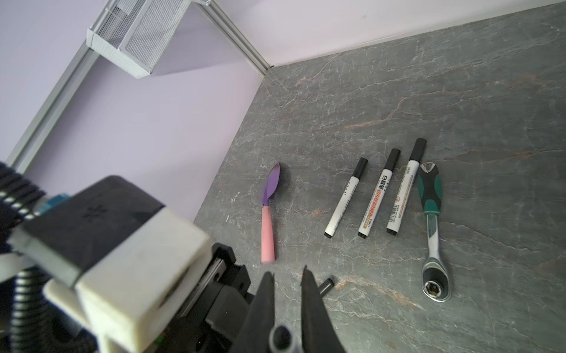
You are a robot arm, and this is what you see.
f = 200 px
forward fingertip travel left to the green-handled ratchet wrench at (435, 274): 9 cm
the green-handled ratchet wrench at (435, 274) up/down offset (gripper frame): down: 10 cm
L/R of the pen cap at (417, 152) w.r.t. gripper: right
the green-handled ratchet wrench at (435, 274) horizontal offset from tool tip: right: 17 cm
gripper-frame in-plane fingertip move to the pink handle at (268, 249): left: 3 cm, down: 20 cm
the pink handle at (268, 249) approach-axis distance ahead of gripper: 21 cm
